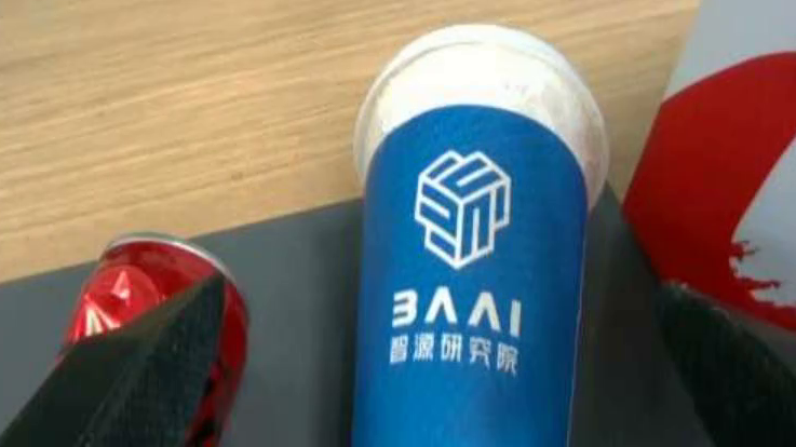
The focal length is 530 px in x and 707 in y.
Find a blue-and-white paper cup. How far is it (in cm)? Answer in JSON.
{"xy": [484, 146], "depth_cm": 15.1}
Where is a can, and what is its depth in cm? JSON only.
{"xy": [145, 268], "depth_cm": 16.3}
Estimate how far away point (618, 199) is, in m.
0.25
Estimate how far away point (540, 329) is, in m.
0.14
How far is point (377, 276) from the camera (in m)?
0.15
